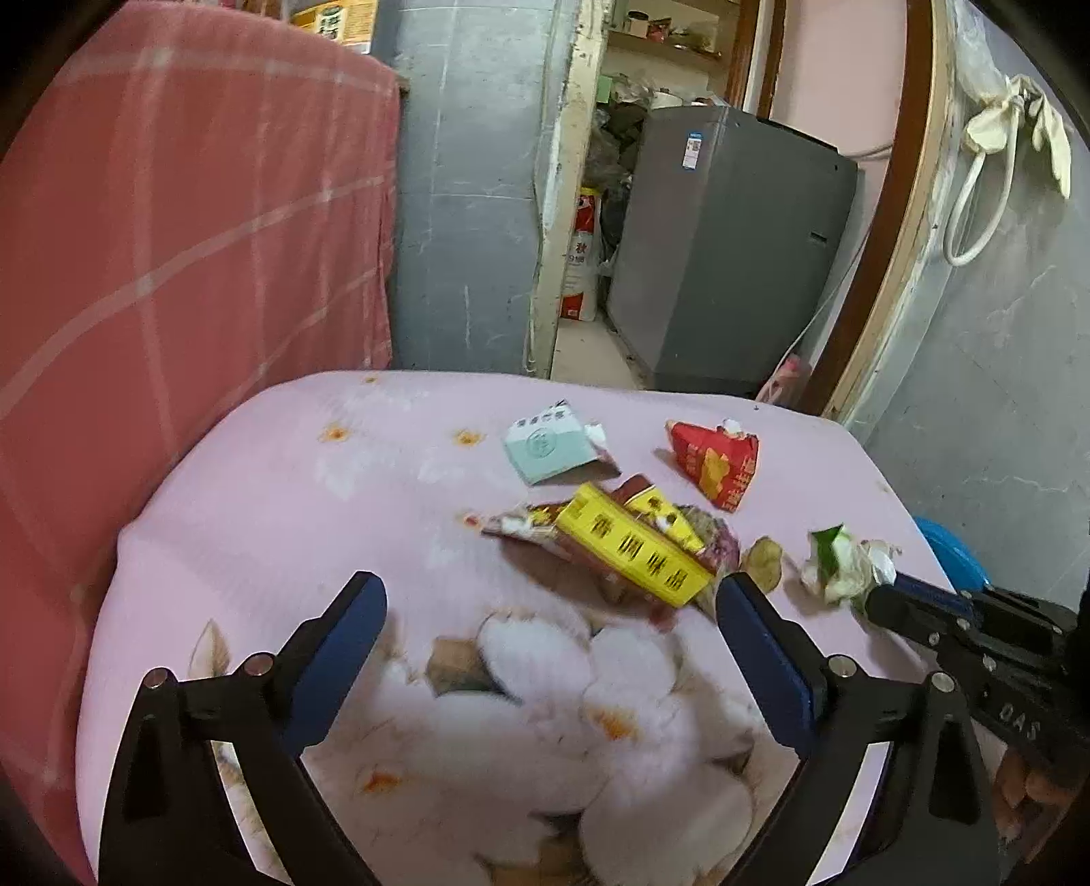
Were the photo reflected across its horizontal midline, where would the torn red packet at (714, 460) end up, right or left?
right
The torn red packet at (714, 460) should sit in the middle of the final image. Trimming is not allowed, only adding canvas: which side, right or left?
right
